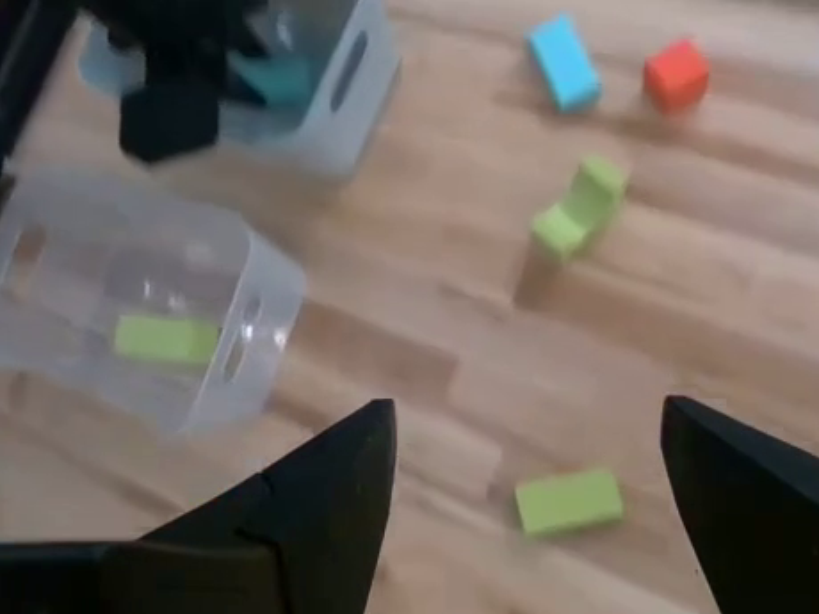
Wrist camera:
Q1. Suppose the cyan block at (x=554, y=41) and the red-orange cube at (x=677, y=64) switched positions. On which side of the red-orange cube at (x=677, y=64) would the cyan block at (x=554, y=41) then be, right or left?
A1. Right.

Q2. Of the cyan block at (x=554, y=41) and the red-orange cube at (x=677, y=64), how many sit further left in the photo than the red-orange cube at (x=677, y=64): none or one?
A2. One.

